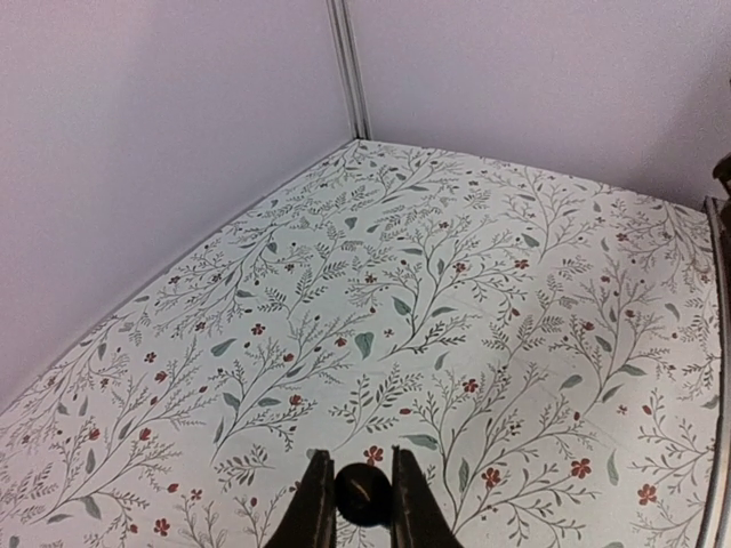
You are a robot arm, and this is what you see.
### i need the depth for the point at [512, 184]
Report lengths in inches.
22.9in, roughly.

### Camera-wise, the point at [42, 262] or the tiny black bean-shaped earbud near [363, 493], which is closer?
The tiny black bean-shaped earbud near [363, 493] is nearer.

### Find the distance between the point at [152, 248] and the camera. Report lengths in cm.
Close to 54.8cm.

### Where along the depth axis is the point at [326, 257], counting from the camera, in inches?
I'd say 19.9in.

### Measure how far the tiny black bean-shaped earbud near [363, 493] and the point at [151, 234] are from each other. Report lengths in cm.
Looks like 57.8cm.

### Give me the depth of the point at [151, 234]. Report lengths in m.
That's 0.540m.

